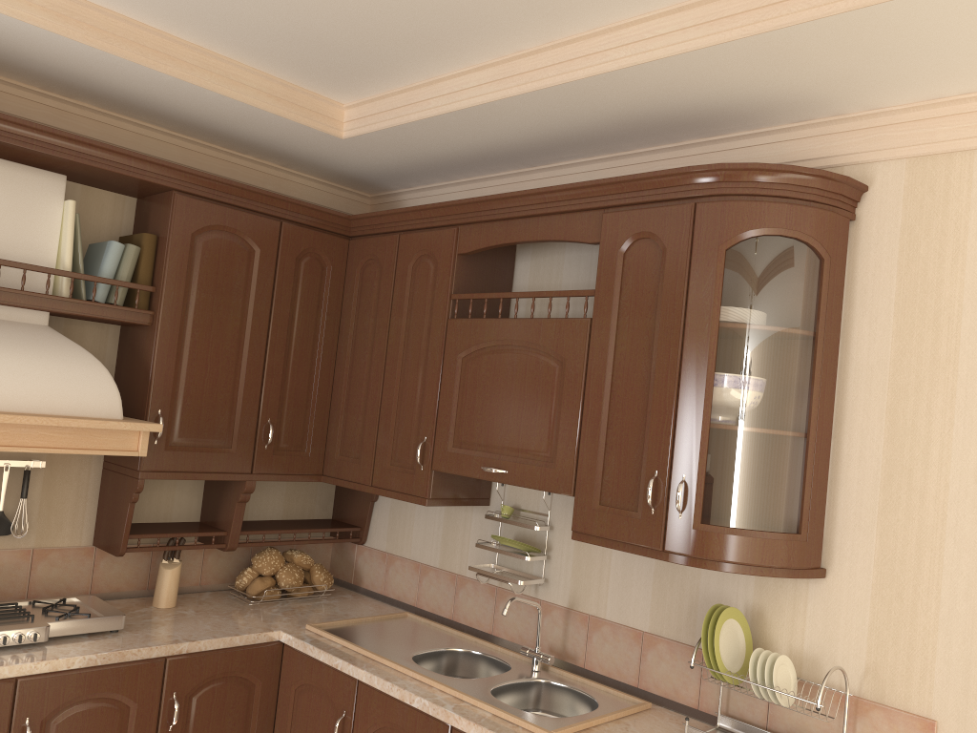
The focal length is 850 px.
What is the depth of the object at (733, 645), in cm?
219.9
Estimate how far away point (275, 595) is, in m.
3.22
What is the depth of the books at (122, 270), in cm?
281.1
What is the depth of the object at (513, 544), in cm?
280.7
